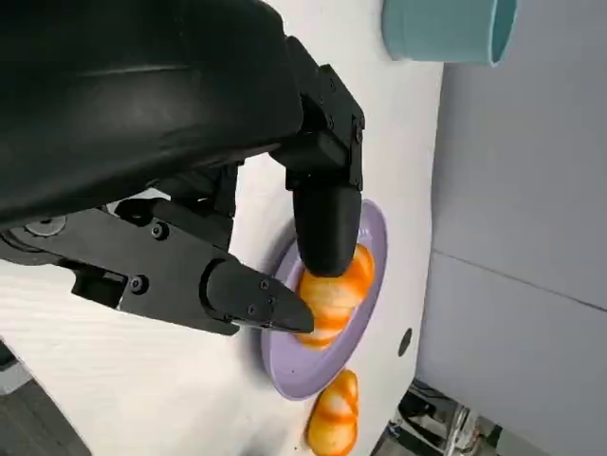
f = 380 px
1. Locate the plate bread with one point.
[357, 275]
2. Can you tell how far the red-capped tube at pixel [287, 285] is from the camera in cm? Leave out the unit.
not in view
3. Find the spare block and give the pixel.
not in frame
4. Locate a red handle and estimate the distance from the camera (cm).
not in the image
